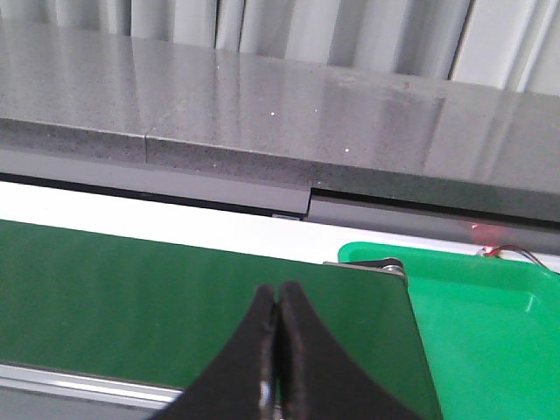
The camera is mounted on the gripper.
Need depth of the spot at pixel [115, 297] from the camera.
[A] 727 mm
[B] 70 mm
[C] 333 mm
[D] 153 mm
[C]
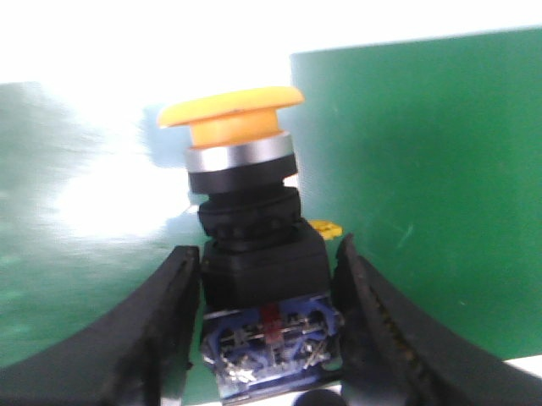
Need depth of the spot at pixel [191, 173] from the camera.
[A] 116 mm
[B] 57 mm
[A]
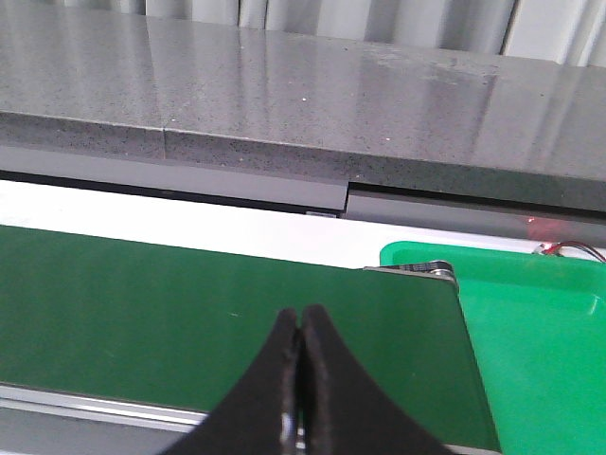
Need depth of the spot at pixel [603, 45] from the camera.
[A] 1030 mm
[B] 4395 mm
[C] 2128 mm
[A]
